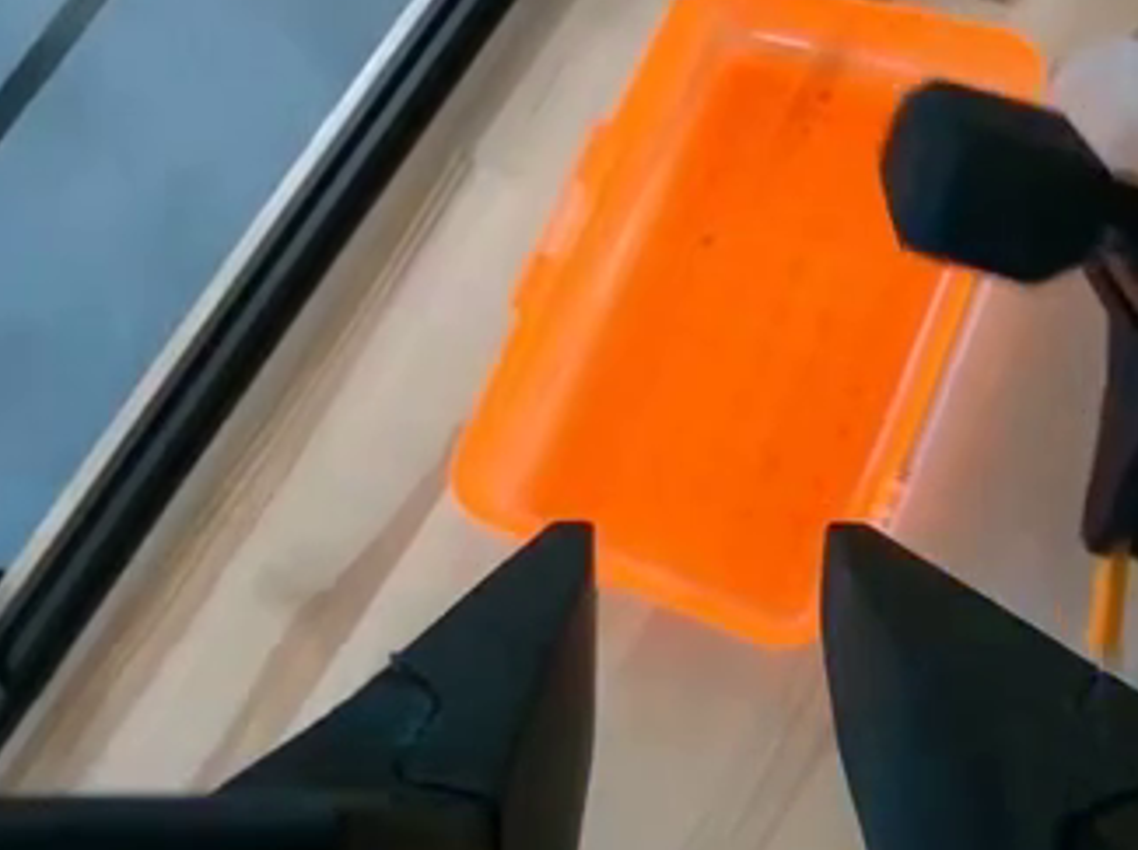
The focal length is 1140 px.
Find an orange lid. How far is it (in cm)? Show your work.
Position in the image: (740, 302)
Edges: (557, 208), (948, 363)
Apparent size = sqrt((948 - 557)**2 + (363 - 208)**2) = 421 px
Physical size ~ 14.2 cm
Depth = focal length * physical size / apparent size = 1140 * 14.2 / 421 = 38.5 cm
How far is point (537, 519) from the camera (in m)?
0.38
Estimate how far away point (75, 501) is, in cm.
42.8
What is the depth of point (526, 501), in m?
0.38
